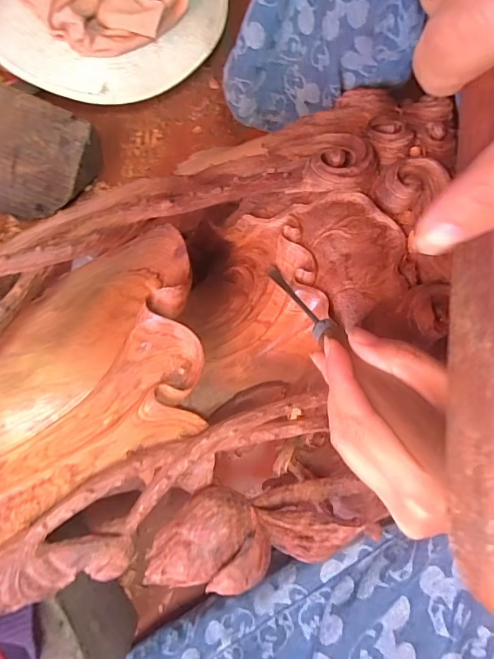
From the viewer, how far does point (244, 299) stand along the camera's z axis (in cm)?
32.0

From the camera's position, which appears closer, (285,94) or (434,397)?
(434,397)

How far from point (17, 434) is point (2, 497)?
3.5 centimetres

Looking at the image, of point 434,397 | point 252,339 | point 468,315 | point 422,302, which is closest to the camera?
point 468,315

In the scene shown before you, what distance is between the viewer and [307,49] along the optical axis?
369 mm

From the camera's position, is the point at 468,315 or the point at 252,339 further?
the point at 252,339

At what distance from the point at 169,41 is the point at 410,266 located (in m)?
0.407

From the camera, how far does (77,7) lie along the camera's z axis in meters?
0.444

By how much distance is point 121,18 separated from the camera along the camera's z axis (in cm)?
45.5

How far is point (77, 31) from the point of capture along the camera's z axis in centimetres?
43.8

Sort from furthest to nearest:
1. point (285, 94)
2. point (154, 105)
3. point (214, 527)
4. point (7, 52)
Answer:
point (154, 105)
point (7, 52)
point (285, 94)
point (214, 527)

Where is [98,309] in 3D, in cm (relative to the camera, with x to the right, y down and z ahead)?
(-9.6, -1.4, 28.4)

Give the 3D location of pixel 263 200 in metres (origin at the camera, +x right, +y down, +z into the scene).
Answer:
(0.012, -0.095, 0.317)

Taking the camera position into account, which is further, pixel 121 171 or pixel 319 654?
pixel 121 171

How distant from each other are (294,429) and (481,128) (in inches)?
7.76

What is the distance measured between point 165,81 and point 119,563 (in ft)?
1.603

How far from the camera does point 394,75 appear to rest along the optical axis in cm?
36.0

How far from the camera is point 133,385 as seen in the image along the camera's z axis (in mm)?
275

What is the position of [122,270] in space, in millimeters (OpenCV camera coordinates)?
(-87, -43, 306)

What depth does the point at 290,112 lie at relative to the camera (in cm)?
43.4

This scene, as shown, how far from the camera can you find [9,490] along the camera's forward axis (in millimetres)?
252

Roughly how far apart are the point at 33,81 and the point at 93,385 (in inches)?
15.74
